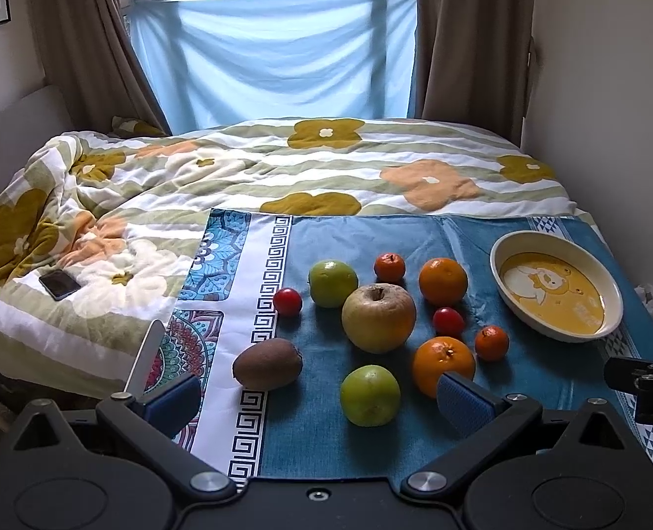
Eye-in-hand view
<question>Figure out whether the spot at pixel (519, 421) or the spot at pixel (242, 350) is nearer the camera.</question>
<answer>The spot at pixel (519, 421) sits closer.</answer>
<question>What is the range offset of the spot at pixel (29, 177) behind the spot at pixel (607, 389)?</question>
<answer>Roughly 46.1 centimeters.</answer>
<question>How far does the spot at pixel (165, 366) lie from the point of view of this shot?</question>
<answer>35.3 centimeters from the camera.</answer>
<question>Quick one: depth of the spot at pixel (352, 104)?</question>
<answer>164.7 centimeters or so.</answer>
